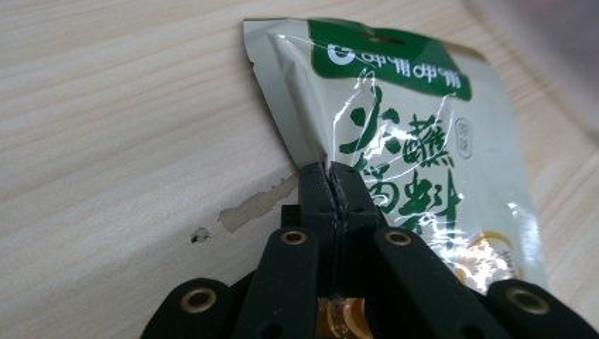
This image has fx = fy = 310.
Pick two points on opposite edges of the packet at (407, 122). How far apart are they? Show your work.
Physical span: about 14.0 cm
Endpoints: (261, 19), (533, 212)
Span in pixels = sqrt((533 - 261)^2 + (212 - 19)^2) = 334 px
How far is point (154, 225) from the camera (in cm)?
10.5
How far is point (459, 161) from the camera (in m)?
0.107
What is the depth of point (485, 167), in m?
0.111
